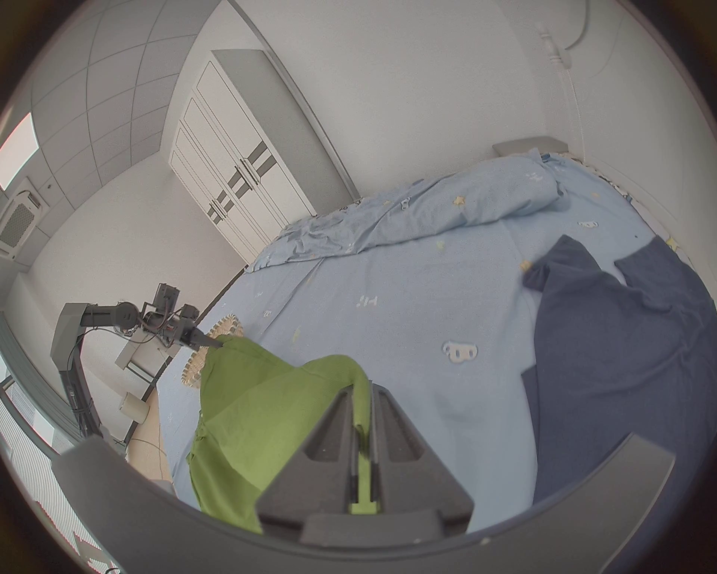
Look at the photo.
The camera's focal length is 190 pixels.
Is the surface at column 283, row 321 nearer to the point the photo was taken from than the surface at column 447, row 298? Answer: no
Is it the surface at column 229, row 225 or the surface at column 310, row 285 that's farther from the camera? Answer: the surface at column 229, row 225
How much distance separates the camera from the surface at column 237, row 183 (cm)? Answer: about 136.2 centimeters
Checking: how far is the surface at column 251, row 330 from my camera right now (cm)? Answer: about 60.2 centimeters
Give the depth of the surface at column 257, row 336 relative to the camera. Use cm. Answer: about 55.2 centimeters
